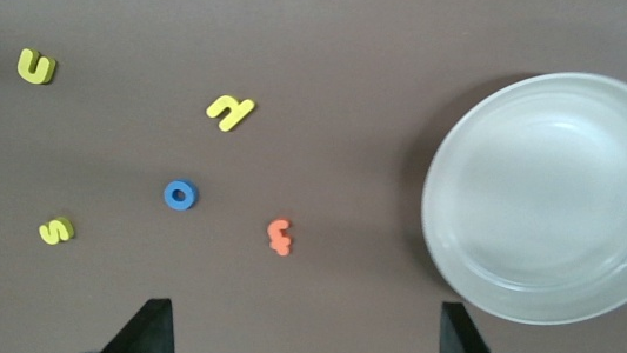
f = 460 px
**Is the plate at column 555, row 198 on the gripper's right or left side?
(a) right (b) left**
a

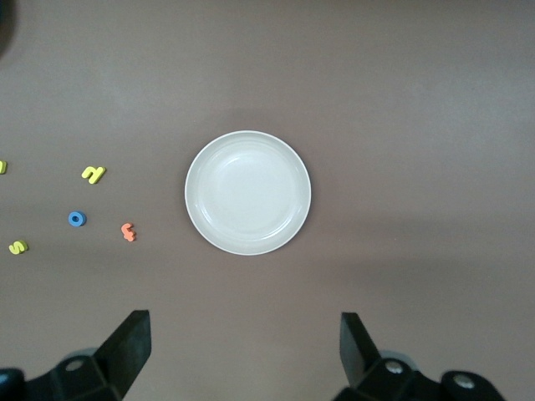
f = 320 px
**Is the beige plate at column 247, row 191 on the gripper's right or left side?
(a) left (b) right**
a

